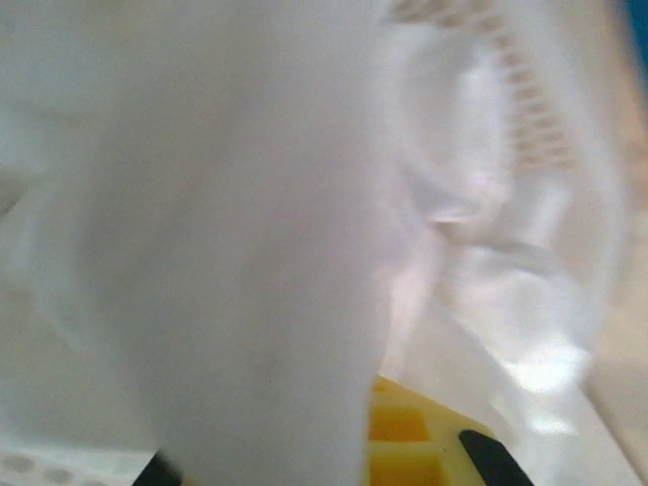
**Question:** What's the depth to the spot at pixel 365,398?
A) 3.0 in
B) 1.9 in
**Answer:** A

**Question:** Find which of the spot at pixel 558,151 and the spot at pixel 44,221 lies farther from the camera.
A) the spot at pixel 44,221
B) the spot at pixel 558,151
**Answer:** B

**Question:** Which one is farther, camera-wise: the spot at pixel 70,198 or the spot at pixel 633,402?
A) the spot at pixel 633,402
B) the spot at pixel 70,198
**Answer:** A

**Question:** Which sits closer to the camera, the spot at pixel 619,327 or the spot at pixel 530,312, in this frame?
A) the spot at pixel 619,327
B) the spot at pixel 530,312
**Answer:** B

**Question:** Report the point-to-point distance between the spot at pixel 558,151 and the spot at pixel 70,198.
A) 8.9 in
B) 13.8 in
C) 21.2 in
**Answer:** A

